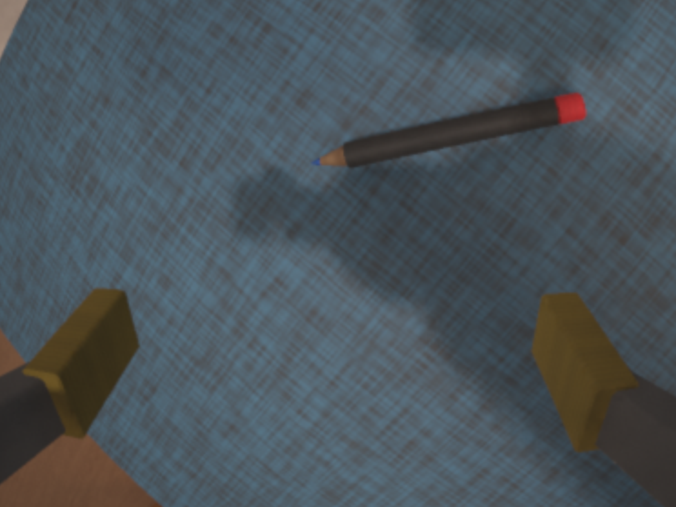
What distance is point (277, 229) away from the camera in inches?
9.59

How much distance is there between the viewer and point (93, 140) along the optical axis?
268 mm

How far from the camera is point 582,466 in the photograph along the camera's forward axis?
224mm

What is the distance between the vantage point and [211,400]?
0.28 metres

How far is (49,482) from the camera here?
1650 mm

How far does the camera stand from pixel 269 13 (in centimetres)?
22.4

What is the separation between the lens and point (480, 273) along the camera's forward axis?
220mm

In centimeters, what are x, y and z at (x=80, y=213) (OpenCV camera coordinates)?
(-15.7, -2.0, 28.1)

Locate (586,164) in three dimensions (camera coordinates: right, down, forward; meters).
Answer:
(0.107, -0.036, 0.197)

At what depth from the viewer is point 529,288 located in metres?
0.21
